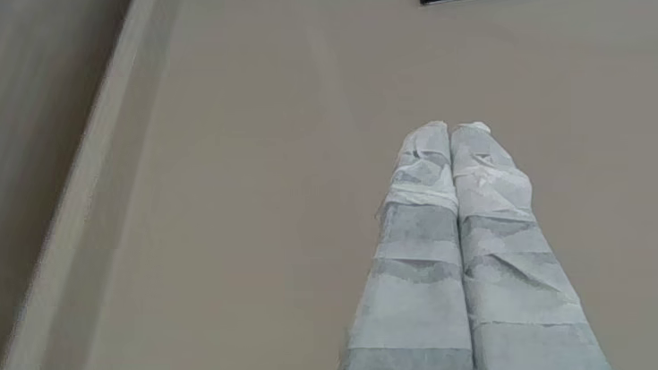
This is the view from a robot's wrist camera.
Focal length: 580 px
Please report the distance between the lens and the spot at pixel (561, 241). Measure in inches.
10.0 in
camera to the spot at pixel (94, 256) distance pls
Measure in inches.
12.4 in
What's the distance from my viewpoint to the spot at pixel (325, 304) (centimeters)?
27.0 cm
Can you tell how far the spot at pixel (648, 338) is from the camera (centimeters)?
22.0 cm
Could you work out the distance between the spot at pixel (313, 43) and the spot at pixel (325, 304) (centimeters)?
18.9 cm
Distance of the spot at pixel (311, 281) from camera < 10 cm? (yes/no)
no
